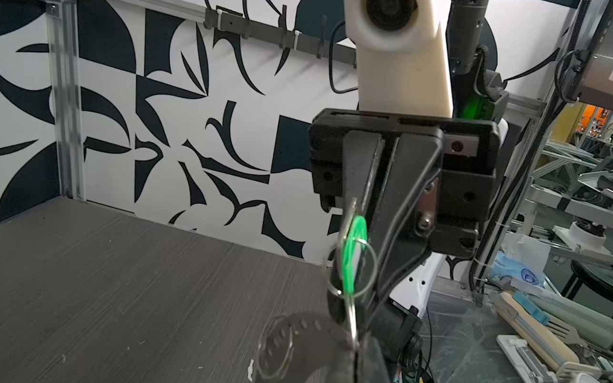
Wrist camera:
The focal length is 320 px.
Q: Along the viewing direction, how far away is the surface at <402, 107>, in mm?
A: 163 mm.
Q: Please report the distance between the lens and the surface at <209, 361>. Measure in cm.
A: 51.7 cm.
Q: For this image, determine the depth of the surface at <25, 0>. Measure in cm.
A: 68.3 cm.
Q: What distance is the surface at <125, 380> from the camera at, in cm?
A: 48.1 cm.
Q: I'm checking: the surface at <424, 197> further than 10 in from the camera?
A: No.
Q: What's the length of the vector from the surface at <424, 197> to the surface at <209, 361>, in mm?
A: 479 mm.
